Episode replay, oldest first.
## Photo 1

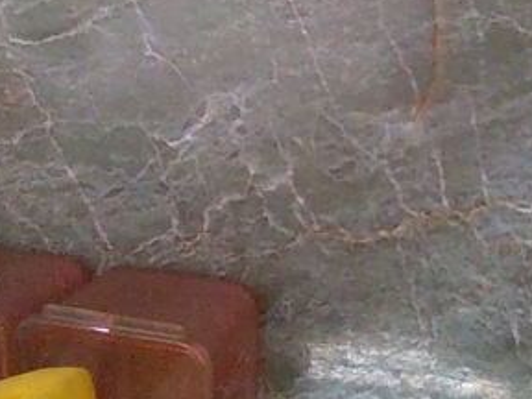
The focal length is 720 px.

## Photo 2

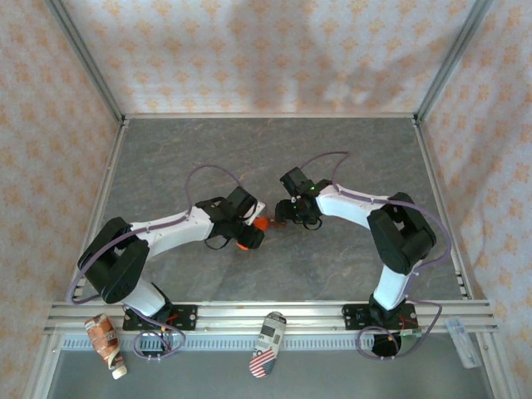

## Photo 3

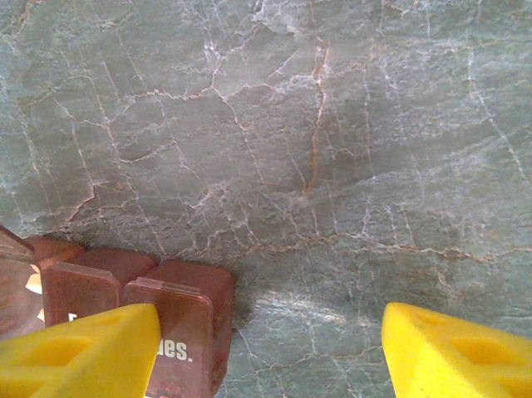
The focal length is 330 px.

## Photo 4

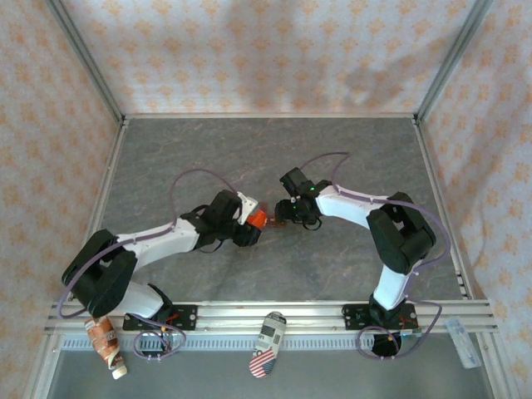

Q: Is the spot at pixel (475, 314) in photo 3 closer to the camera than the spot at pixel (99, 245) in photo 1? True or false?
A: True.
